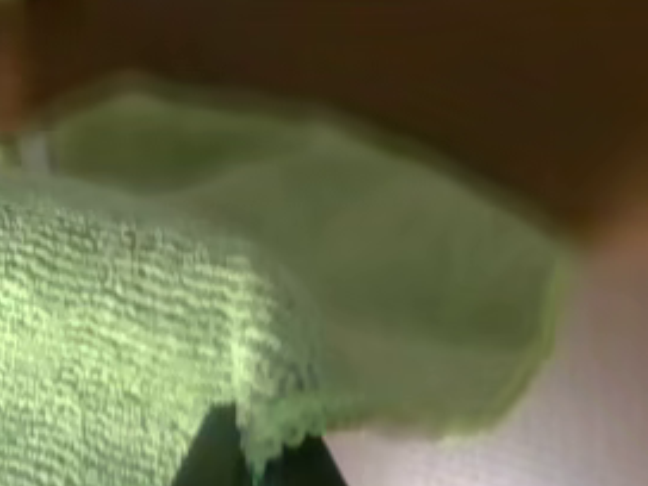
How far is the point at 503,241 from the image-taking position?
242 millimetres

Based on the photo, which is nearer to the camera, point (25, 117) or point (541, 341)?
point (541, 341)

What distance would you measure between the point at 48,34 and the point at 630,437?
0.993 ft

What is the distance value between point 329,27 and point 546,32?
7.8 cm

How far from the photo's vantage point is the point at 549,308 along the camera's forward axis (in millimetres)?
238

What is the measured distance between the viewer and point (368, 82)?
0.27m

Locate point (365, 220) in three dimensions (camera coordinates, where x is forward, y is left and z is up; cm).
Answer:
(25.2, -1.3, 0.8)

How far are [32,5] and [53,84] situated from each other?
47mm

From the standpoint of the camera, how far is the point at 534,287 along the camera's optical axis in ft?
0.78

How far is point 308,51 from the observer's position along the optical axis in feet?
0.93

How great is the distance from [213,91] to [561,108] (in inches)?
5.41

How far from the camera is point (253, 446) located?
0.08m

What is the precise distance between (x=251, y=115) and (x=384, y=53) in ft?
0.20

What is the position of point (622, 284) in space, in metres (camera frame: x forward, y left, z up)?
(0.228, -0.083, -0.011)

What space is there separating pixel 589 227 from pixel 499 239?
0.085ft

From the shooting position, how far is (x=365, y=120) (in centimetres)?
27.0

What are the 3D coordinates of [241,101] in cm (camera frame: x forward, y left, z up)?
(30.0, 3.3, 5.6)

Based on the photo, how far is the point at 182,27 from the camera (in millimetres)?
317

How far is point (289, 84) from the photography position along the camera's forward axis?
28.8 centimetres
